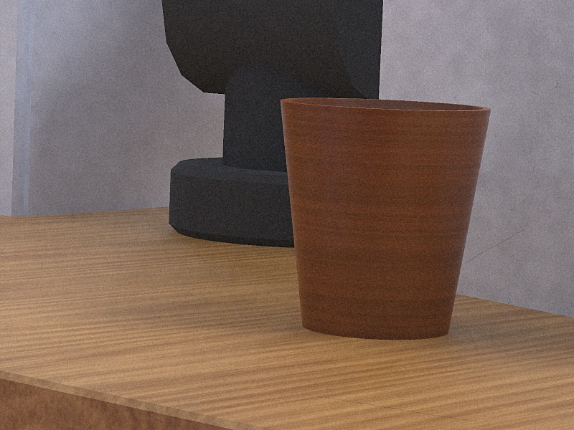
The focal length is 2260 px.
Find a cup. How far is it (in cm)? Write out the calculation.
Position in the image: (380, 211)
Endpoints: (291, 215), (468, 223)
Size in pixels = √((468 − 291)² + (223 − 215)²) = 177 px
Real size ≈ 6.5 cm
Distance from the camera = focal length × real size / size in pixels = 2260 × 6.5 / 177 = 83.0 cm
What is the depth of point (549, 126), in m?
0.90
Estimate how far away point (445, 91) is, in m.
0.95
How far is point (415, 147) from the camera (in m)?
0.80
